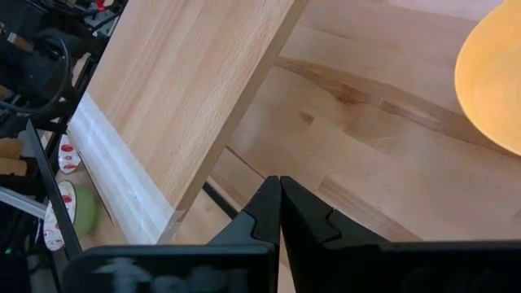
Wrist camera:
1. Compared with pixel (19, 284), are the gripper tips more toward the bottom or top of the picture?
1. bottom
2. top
2.
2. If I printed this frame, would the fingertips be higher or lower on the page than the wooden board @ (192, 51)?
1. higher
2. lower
2.
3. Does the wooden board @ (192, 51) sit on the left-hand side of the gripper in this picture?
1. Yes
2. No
1.
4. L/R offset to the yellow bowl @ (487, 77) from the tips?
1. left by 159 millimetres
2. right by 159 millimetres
2.
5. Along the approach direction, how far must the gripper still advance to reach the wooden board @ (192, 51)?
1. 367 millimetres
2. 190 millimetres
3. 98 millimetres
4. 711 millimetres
3.
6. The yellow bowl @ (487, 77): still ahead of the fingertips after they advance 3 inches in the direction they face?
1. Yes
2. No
1.
